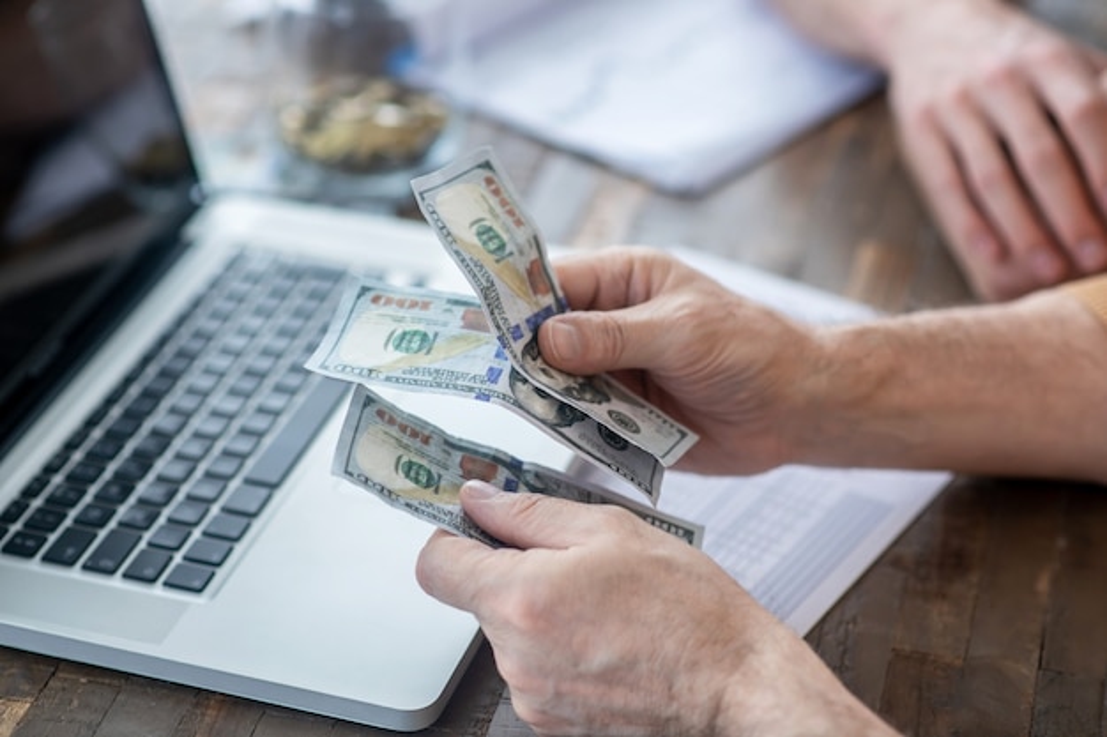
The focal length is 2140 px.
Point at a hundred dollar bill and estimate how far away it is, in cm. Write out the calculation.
Position in the image: (448, 465)
Opposite edges: (338, 440), (702, 532)
Apparent size = sqrt((702 - 338)^2 + (532 - 440)^2) = 375 px
Real size ≈ 14.0 cm
Distance = focal length * real size / apparent size = 2140 * 14.0 / 375 = 79.9 cm
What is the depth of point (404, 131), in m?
1.08
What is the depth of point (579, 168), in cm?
111.5
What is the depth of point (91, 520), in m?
0.84
